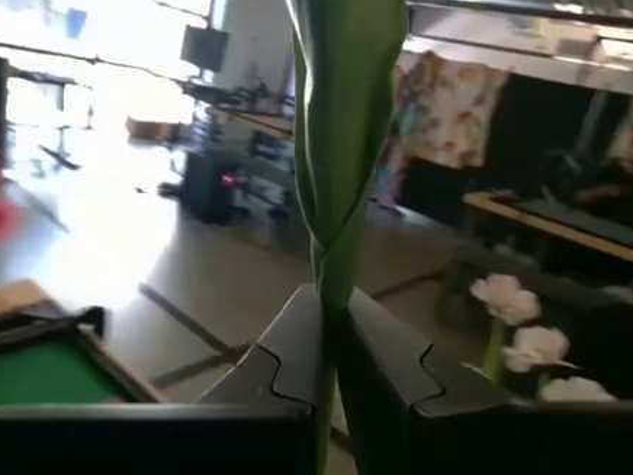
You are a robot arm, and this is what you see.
Question: Please tell me the depth of the spot at (558, 70) as seen from the camera.
[A] 29.6 feet
[B] 14.6 feet
Answer: B

Question: Estimate depth: the spot at (450, 44).
[A] 2.2 feet
[B] 4.3 feet
[C] 16.3 feet
[D] 8.3 feet
Answer: C

Question: Quick one: depth of the spot at (144, 25)?
[A] 62.1 feet
[B] 23.7 feet
[C] 38.4 feet
[D] 14.7 feet
Answer: D

Question: The spot at (429, 321) — depth?
[A] 9.7 feet
[B] 14.1 feet
Answer: A

Question: How far away from the viewer does the spot at (632, 295) sit?
[A] 8.0 feet
[B] 15.9 feet
[C] 62.5 feet
[D] 31.5 feet
Answer: A

Question: What's the distance from my viewpoint to the spot at (519, 61)?
[A] 6.3 feet
[B] 4.0 feet
[C] 15.2 feet
[D] 9.8 feet
Answer: C

Question: What's the depth of the spot at (225, 294) in this frame?
[A] 8.8 feet
[B] 19.2 feet
[C] 1.8 feet
[D] 4.0 feet
Answer: A

